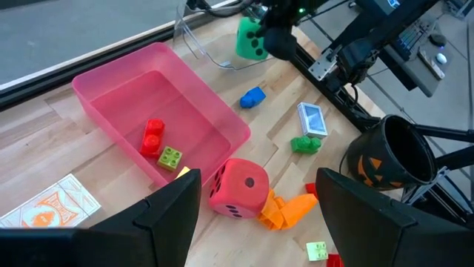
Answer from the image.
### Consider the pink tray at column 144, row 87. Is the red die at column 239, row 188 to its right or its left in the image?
right

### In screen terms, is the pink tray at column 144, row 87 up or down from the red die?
up

